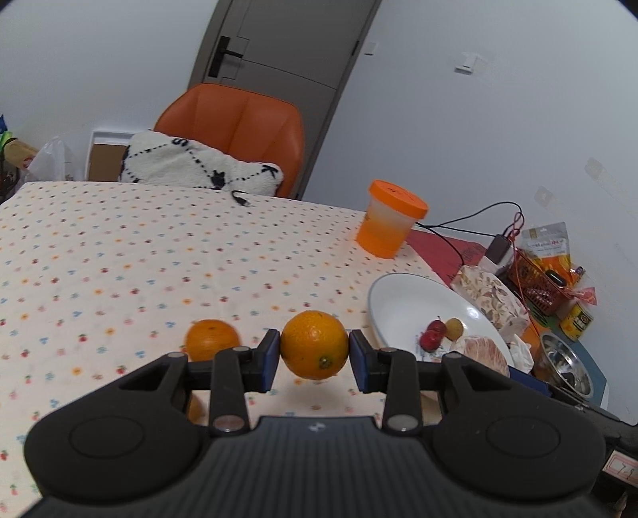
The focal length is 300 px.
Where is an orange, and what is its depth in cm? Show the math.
Position in the image: (314, 345)
Edge pixels: (314, 310), (314, 380)
Span in pixels = 380 - 310 = 70 px
Actual span ~ 3.5 cm
Depth = focal length * actual span / span in pixels = 300 * 3.5 / 70 = 15.0 cm
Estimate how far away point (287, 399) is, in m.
0.21
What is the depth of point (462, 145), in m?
0.95
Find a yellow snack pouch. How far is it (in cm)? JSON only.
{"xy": [548, 243], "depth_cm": 64.1}
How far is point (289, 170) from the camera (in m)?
0.82
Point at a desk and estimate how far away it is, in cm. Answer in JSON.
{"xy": [120, 247], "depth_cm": 27.6}
